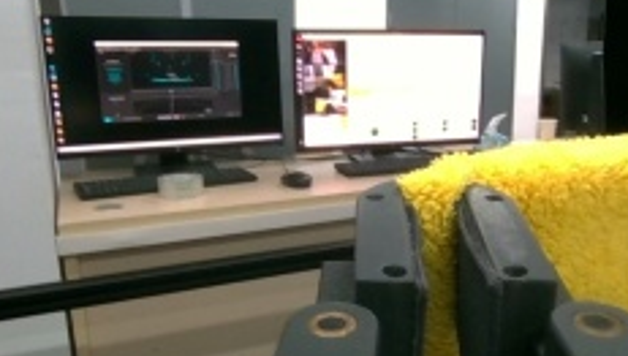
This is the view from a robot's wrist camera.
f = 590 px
Prompt: Need the farther of the spot at (188, 14) and the spot at (580, 31) from the camera.
Response: The spot at (580, 31) is further away.

Prompt: Of the spot at (498, 23) and the spot at (270, 148), which sits deeper in the scene?
Response: The spot at (498, 23), by depth.

Prompt: Which is the far one, the spot at (447, 77) or the spot at (357, 12)?
Response: The spot at (357, 12), it's more distant.

Prompt: I'd like the distance from the camera to the spot at (392, 74). [m]
Response: It's roughly 1.8 metres from the lens.

